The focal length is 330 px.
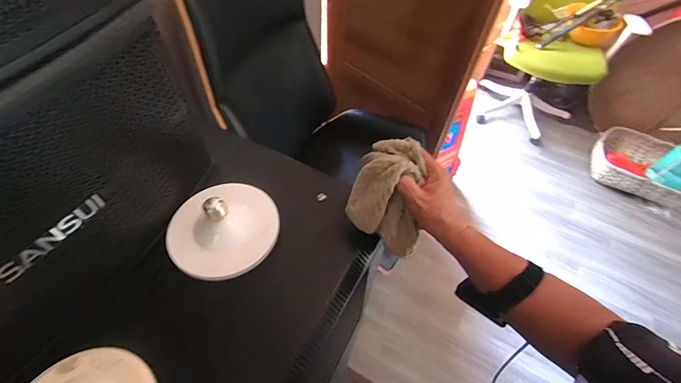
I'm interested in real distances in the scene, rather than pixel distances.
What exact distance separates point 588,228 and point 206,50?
205.1 centimetres

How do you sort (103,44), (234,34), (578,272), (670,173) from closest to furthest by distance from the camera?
(103,44), (234,34), (578,272), (670,173)

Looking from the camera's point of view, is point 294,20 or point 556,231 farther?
point 556,231

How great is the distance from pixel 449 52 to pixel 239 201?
900 mm

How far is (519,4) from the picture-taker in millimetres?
1955

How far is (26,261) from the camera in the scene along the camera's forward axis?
0.300m

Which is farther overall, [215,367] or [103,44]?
[215,367]

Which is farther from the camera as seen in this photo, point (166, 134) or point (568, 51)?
point (568, 51)

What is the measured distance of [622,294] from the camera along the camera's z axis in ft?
5.262

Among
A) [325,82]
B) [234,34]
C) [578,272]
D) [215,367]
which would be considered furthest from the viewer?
[578,272]

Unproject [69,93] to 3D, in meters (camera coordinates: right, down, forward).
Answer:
(-0.328, -0.119, 0.399)

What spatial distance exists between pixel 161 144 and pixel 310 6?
1017 millimetres

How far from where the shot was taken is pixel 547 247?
67.03 inches

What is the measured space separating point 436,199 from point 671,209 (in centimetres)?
239.9

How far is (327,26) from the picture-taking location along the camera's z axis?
4.278ft

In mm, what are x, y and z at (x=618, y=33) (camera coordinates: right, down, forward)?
(1747, -992, 2066)

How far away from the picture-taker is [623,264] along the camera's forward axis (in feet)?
5.522

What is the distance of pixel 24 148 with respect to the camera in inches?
15.29

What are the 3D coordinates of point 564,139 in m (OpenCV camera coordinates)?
(1.553, -0.360, 2.285)

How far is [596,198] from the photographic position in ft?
6.456

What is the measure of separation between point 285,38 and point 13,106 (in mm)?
752

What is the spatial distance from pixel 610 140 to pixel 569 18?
85.7 centimetres

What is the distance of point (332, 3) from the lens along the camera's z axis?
1.235m
